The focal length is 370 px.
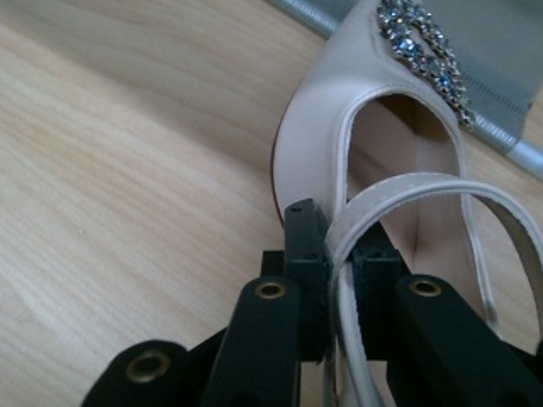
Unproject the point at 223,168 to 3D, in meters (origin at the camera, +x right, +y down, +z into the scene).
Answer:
(-0.022, -0.016, 0.174)

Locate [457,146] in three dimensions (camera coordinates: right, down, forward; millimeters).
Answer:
(81, -25, 155)

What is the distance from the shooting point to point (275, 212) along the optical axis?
0.170 metres

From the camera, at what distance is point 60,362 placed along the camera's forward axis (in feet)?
0.501

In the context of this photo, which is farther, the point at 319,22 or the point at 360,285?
the point at 319,22

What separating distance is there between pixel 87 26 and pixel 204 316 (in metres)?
0.152

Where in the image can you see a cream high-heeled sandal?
(319, 128)

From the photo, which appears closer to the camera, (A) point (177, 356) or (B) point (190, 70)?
(A) point (177, 356)

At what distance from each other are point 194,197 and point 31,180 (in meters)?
0.071

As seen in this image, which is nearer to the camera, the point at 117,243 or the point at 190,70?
the point at 117,243

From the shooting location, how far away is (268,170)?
175mm

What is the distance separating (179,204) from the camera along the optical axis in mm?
169

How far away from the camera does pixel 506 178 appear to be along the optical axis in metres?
0.180

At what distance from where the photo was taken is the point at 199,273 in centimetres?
16.3

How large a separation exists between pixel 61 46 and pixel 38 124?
41mm

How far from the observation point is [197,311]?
159 millimetres

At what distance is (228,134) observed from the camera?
0.584 feet

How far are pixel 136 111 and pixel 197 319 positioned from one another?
0.330 feet
